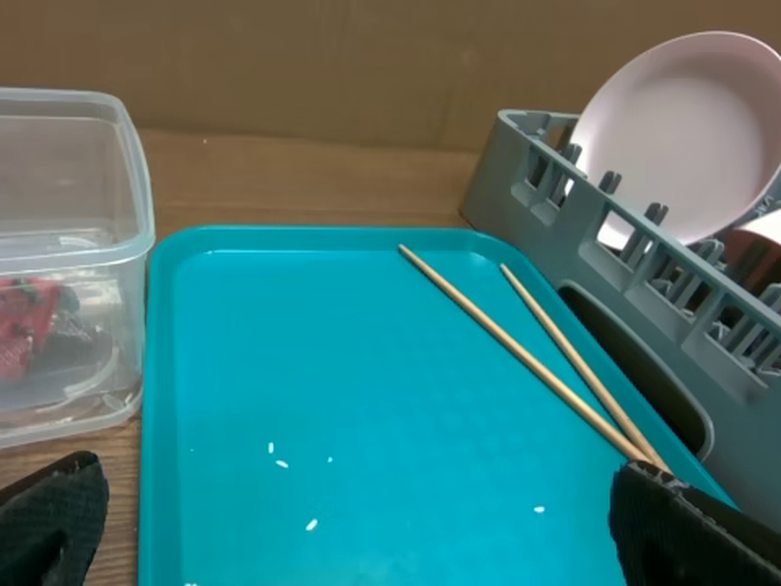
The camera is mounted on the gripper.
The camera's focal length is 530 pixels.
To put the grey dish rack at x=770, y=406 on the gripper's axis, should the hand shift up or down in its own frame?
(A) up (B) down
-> B
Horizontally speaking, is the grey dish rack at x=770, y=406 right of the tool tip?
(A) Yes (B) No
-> A
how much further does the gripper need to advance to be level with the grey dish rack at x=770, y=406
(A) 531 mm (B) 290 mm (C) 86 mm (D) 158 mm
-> D
